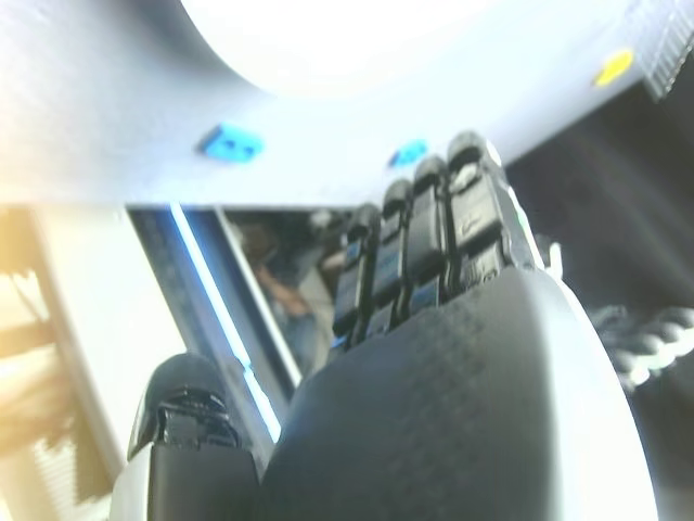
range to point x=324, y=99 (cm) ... 27.6
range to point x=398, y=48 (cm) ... 26.1
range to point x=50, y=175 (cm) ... 21.2
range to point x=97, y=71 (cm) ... 17.0
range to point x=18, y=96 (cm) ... 16.1
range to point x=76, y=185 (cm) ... 23.0
